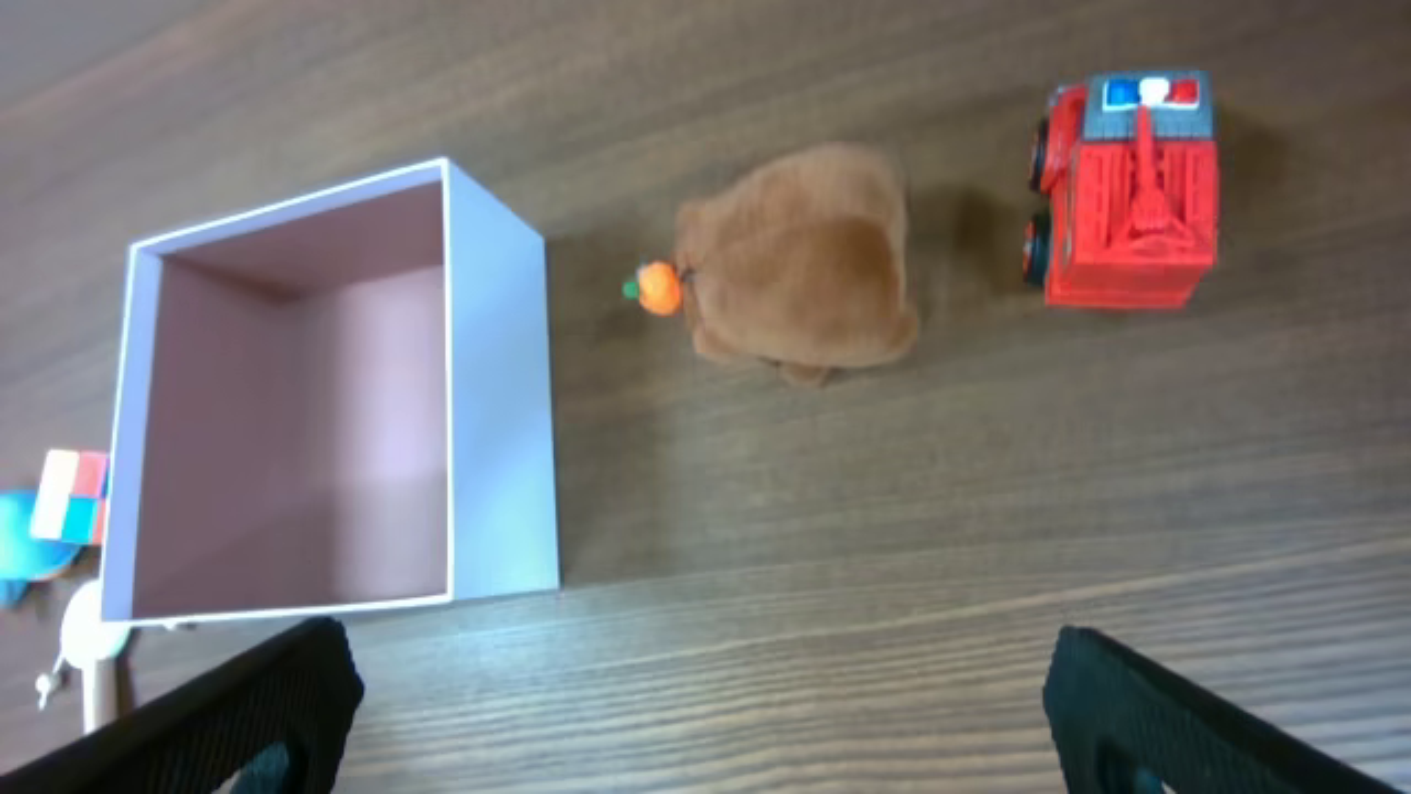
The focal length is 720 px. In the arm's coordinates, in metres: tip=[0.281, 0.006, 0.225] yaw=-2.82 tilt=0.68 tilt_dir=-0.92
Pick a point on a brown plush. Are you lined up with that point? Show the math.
Brown plush: pixel (790, 243)
Where the gripper would land if it went straight down: (839, 580)
Offset right in the image ≈ -0.006 m
Offset up in the image ≈ 0.124 m
Image right, in the arm's axes = (cos(yaw), sin(yaw)) = (cos(-2.82), sin(-2.82)) = (-0.949, -0.316)
Image up, in the arm's axes = (-sin(yaw), cos(yaw)) = (0.316, -0.949)
Move = offset right × image right + offset up × image up = -0.006 × (-0.949, -0.316) + 0.124 × (0.316, -0.949) = (0.045, -0.116) m
Target = tip + move = (0.281, 0.006) + (0.045, -0.116) = (0.326, -0.110) m
Distance to move = √(0.045² + (-0.116)²) = 0.124 m
Lined up (within 0.02 m)? 0.124 ≥ 0.02, so no
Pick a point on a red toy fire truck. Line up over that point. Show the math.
Red toy fire truck: pixel (1118, 243)
Where the gripper would land if it went straight down: (839, 580)
Offset right in the image ≈ 0.108 m
Offset up in the image ≈ 0.120 m
Image right, in the arm's axes = (cos(yaw), sin(yaw)) = (cos(-2.82), sin(-2.82)) = (-0.949, -0.316)
Image up, in the arm's axes = (-sin(yaw), cos(yaw)) = (0.316, -0.949)
Move = offset right × image right + offset up × image up = 0.108 × (-0.949, -0.316) + 0.120 × (0.316, -0.949) = (-0.065, -0.148) m
Target = tip + move = (0.281, 0.006) + (-0.065, -0.148) = (0.216, -0.142) m
Distance to move = √((-0.065)² + (-0.148)²) = 0.162 m
Lined up already (within 0.02 m)? 0.162 ≥ 0.02, so no
